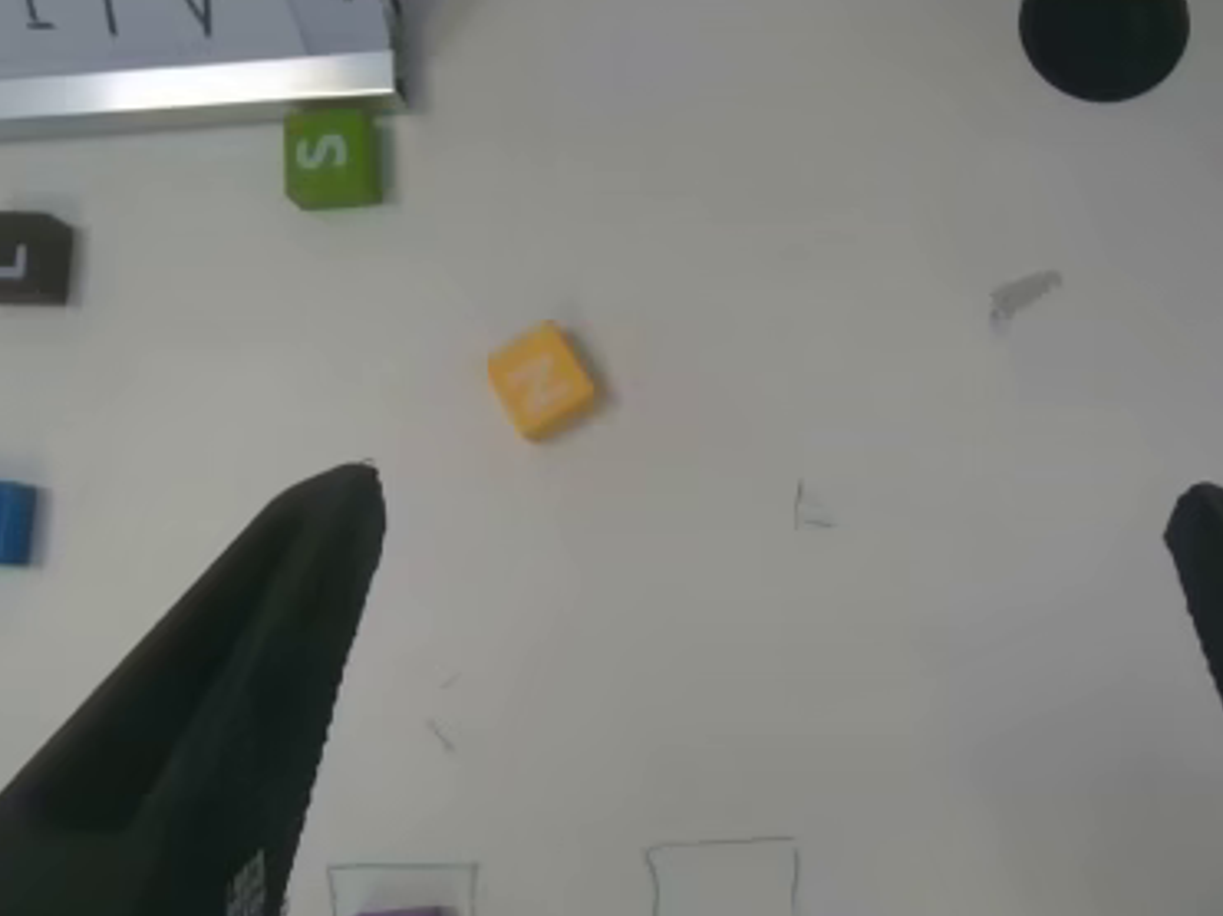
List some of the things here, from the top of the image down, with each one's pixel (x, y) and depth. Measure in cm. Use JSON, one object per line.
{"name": "green letter cube", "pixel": [331, 156], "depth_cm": 37.2}
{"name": "yellow letter cube", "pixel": [542, 383], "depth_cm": 36.1}

